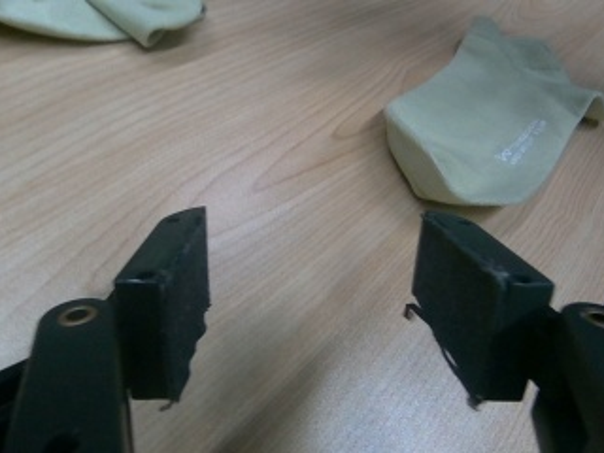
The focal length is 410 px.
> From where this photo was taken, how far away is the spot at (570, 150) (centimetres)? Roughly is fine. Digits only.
23
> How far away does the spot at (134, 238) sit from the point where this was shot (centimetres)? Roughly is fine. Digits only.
13
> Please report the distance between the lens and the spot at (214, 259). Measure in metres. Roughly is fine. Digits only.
0.13
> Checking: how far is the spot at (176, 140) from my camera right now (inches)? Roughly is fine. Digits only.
6
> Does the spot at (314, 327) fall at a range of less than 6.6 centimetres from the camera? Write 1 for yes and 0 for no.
0
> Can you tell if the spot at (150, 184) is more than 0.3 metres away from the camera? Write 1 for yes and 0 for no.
0
